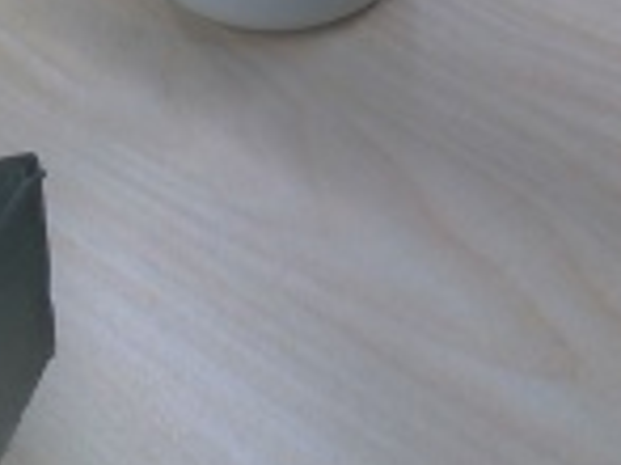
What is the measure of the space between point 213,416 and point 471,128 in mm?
85

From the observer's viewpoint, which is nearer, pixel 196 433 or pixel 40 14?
pixel 196 433

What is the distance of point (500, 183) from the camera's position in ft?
0.64

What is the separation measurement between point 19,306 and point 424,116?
0.436 feet

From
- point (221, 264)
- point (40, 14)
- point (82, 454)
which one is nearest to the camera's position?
point (82, 454)

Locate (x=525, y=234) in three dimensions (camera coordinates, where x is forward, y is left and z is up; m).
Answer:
(0.188, -0.044, 0.000)

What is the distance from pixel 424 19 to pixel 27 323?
157 mm

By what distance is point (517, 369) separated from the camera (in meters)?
0.17

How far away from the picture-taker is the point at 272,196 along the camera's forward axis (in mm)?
197

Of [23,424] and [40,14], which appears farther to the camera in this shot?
[40,14]

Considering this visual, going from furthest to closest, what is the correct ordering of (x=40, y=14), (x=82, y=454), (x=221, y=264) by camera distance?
(x=40, y=14) → (x=221, y=264) → (x=82, y=454)

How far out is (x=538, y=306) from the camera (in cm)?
17.9

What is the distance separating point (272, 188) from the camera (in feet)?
0.65

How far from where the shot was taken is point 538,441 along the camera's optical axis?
0.16 metres

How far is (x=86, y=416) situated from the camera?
0.17 m

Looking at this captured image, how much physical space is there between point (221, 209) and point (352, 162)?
0.03 m

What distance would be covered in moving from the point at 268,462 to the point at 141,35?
4.49 inches

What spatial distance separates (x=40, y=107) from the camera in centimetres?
21.5

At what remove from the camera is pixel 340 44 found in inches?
8.71

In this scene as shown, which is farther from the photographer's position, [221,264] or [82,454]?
[221,264]

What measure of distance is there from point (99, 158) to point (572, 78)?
0.362 ft

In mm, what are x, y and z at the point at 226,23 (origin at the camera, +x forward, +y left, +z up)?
(221, 21, 51)

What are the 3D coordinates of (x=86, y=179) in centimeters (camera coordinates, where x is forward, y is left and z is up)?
(20.2, 4.9, 1.2)
